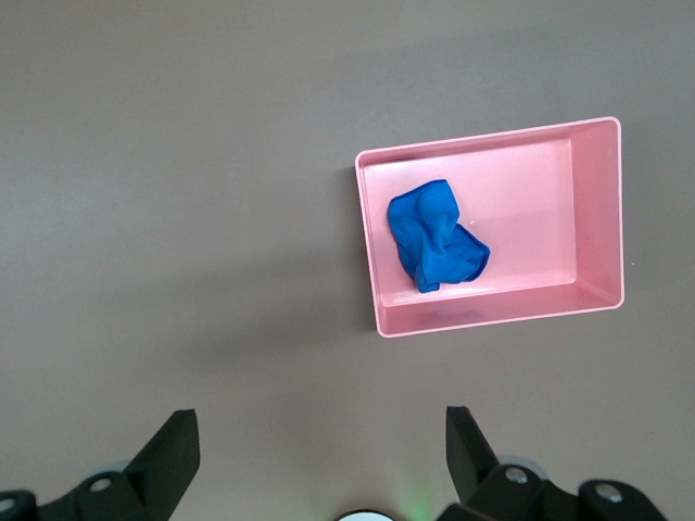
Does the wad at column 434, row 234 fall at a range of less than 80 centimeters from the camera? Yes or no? yes
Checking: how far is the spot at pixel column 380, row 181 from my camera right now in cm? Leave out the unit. 61.0
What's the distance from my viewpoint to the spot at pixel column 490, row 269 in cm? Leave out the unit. 63.0
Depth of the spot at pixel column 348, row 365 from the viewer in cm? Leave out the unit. 65.9
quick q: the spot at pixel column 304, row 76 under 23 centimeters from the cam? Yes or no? no
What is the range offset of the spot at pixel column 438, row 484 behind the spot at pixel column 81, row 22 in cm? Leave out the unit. 12.1
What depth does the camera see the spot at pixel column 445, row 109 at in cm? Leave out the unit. 58.4
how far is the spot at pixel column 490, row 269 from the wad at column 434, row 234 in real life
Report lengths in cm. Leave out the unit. 13.2
